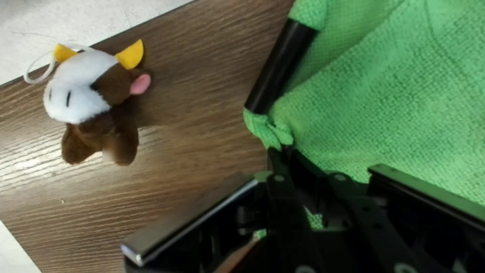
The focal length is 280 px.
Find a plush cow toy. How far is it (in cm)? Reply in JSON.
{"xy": [96, 79], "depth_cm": 14.3}
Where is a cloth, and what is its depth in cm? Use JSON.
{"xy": [381, 103], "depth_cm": 14.3}
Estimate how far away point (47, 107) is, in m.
0.138
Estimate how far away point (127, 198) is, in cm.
20.9
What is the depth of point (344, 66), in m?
0.139
